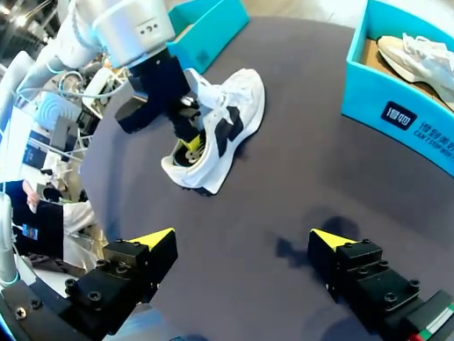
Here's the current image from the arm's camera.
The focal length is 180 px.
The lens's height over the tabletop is 329mm.
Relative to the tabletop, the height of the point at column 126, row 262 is 284mm.
